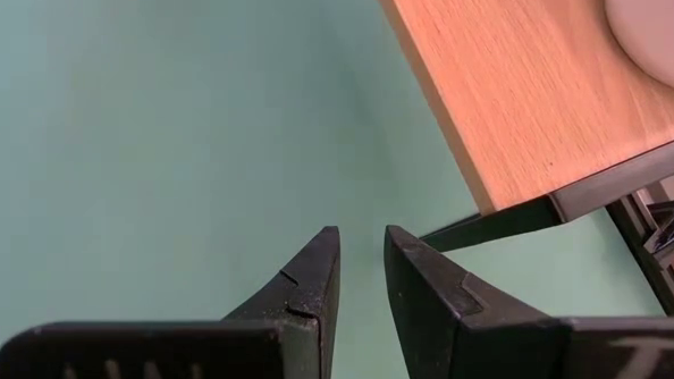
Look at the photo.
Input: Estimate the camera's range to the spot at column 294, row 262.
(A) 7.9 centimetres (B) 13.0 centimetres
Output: (A)
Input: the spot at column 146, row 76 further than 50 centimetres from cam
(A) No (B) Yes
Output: (A)
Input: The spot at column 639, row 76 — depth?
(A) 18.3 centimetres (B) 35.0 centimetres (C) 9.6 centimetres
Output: (A)
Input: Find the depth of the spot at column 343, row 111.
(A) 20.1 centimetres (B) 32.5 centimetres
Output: (B)
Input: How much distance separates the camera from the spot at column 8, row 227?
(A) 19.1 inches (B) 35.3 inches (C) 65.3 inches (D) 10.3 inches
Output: (D)
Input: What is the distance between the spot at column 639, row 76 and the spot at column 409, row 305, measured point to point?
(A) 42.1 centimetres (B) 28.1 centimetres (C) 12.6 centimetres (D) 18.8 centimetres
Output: (D)
